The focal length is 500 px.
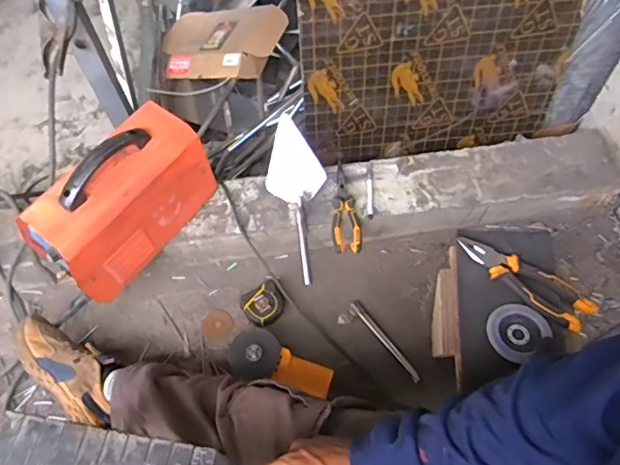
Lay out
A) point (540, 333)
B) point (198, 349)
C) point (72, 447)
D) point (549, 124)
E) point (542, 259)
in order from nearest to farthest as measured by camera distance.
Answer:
point (72, 447) < point (540, 333) < point (542, 259) < point (198, 349) < point (549, 124)

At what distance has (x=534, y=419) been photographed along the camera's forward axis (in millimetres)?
419

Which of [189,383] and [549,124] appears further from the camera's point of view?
[549,124]

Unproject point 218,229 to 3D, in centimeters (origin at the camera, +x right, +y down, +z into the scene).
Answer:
(-18.7, -0.7, 101.2)

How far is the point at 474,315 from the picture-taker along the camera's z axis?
711 mm

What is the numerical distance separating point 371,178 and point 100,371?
2.112 ft

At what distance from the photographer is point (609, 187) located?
1023mm

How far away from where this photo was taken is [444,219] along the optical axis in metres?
1.046

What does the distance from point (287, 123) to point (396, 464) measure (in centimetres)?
68.2

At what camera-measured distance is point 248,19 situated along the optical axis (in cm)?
141.7

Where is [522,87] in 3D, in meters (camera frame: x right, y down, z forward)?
(0.455, -0.311, 1.073)

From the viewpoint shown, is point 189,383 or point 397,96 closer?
point 189,383

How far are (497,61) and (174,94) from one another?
0.866 meters

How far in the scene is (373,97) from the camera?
106.3cm

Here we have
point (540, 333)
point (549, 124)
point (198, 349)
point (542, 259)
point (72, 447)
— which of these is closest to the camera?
point (72, 447)

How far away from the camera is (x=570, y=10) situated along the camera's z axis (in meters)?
0.969

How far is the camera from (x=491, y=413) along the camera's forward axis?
17.52 inches

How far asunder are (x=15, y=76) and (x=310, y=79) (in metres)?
1.330

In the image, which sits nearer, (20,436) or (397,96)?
(20,436)

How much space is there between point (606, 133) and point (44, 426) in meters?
1.159

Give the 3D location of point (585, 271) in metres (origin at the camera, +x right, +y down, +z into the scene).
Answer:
(0.567, 0.081, 1.033)

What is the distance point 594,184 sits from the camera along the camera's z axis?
1035 millimetres

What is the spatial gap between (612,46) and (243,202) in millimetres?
862
